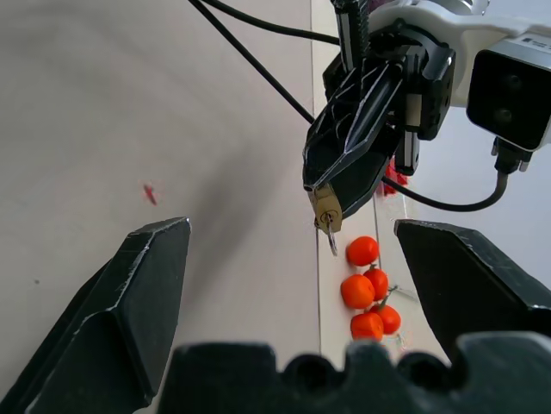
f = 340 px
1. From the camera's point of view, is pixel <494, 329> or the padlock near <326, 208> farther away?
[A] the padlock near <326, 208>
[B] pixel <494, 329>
A
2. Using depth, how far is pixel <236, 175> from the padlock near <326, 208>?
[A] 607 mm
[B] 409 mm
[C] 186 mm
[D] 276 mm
C
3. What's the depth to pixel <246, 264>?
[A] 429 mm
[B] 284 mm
B
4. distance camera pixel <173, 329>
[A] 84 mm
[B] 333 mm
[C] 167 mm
A
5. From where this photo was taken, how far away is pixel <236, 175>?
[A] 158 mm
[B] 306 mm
B
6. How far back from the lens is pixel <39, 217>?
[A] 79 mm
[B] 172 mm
B
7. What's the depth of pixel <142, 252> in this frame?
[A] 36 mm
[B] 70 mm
B
